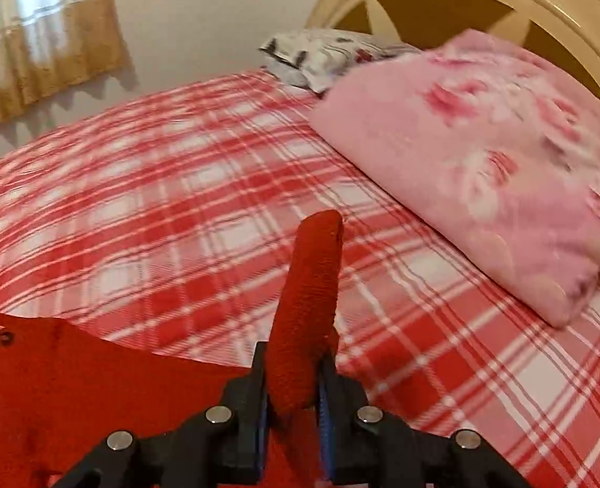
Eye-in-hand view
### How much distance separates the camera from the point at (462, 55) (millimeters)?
502 millimeters

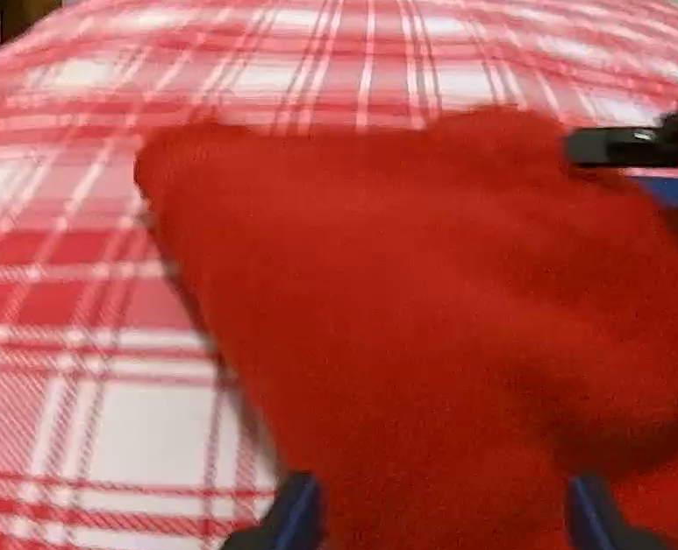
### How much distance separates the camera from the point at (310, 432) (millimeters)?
143 millimeters

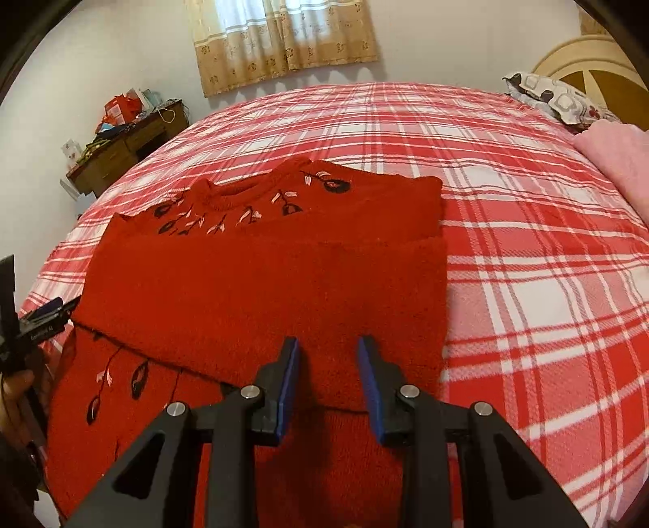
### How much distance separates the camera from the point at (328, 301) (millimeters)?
135 millimeters

